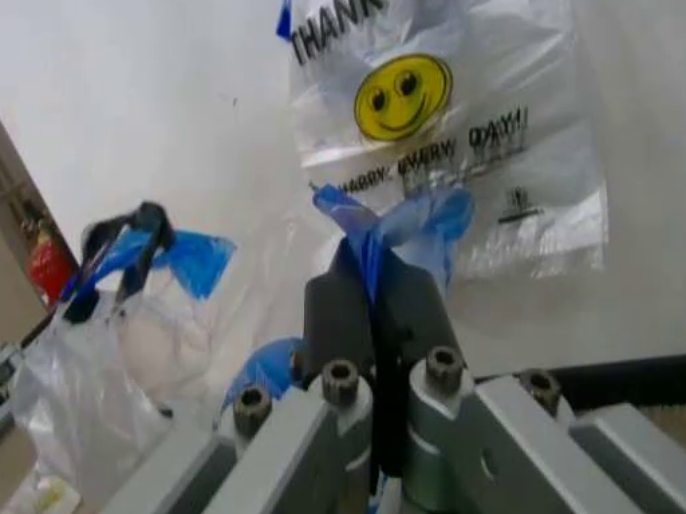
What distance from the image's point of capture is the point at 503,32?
1.326 ft

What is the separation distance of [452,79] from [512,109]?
6.0 cm

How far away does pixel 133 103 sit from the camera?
0.666 metres

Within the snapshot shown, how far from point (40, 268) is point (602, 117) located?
3.442 feet

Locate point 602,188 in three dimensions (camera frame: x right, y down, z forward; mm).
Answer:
(239, -48, 413)

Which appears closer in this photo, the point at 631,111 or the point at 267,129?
the point at 631,111

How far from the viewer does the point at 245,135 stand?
610 millimetres

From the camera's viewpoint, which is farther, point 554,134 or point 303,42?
point 303,42

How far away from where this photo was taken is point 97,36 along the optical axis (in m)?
0.641

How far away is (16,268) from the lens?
1868 millimetres

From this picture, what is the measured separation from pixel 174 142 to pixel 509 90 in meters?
0.489

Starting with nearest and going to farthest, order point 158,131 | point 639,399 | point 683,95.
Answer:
point 683,95 < point 639,399 < point 158,131

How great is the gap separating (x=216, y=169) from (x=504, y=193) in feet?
1.359

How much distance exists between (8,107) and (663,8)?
3.274 ft

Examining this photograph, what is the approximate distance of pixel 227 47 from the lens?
22.34 inches

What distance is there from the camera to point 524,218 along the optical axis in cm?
45.2

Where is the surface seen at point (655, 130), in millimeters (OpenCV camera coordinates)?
(302, -92, 434)

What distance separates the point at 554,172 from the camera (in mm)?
428

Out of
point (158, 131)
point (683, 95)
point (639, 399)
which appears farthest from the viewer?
point (158, 131)

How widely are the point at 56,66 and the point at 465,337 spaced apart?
732 mm

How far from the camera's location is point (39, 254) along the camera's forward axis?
92.1 centimetres

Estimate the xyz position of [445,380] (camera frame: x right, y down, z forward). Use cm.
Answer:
(2.1, 1.9, 9.1)

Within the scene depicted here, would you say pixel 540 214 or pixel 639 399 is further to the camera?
pixel 639 399
